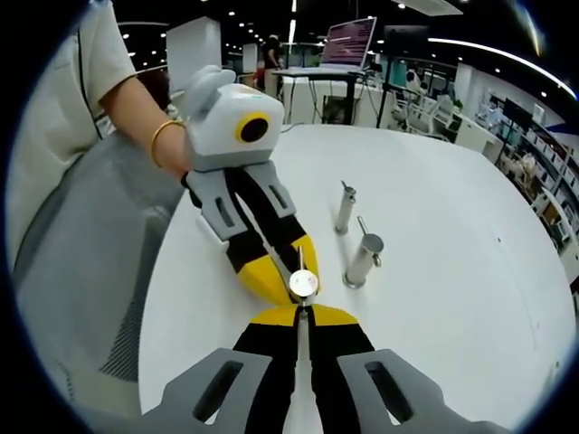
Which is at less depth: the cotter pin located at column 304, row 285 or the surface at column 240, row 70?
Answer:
The cotter pin located at column 304, row 285.
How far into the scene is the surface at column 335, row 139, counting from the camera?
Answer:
43.8 centimetres.
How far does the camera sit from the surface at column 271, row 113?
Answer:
12.1 centimetres.
